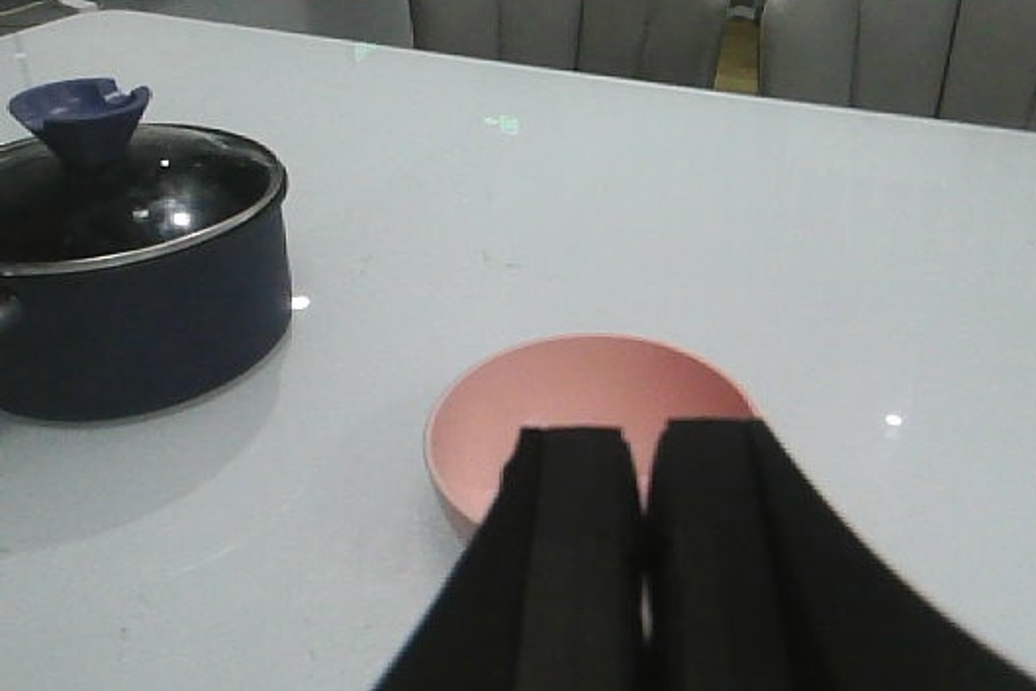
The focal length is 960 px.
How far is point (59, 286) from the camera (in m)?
0.43
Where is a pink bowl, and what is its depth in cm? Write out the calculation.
Location: (598, 380)
Edges: (427, 458), (729, 382)
Size in pixels = √((729 − 427)² + (458 − 382)²) = 311 px
Actual size ≈ 13.5 cm
Depth = focal length × actual size / size in pixels = 960 × 13.5 / 311 = 41.7 cm
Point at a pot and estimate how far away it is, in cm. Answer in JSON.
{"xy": [145, 278], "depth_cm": 43.7}
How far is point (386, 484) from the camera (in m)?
0.44
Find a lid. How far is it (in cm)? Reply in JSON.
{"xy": [181, 184], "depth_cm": 48.7}
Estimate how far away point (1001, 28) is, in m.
1.24
